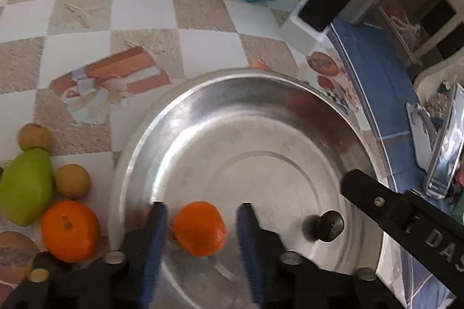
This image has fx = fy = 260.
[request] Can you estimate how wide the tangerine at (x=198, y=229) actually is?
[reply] about 1.4 inches
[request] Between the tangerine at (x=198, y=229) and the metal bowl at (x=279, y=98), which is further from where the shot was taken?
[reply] the metal bowl
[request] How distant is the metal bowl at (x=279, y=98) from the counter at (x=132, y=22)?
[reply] about 6.3 inches
